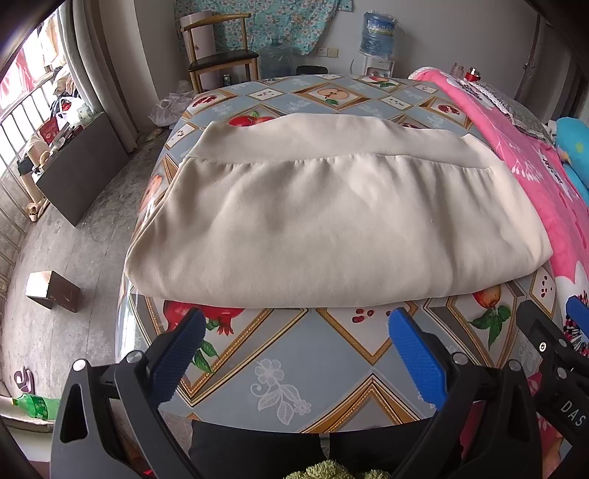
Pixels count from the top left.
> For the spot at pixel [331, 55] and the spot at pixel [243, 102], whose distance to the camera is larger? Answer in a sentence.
The spot at pixel [331, 55] is more distant.
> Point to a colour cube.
I can't see the colour cube here.
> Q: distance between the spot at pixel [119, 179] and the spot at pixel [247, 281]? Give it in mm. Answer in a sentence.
They're about 1346 millimetres apart.
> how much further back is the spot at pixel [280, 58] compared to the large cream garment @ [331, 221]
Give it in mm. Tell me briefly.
Just about 1040 millimetres.
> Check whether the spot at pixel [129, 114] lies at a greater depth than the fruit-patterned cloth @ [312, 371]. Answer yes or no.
Yes
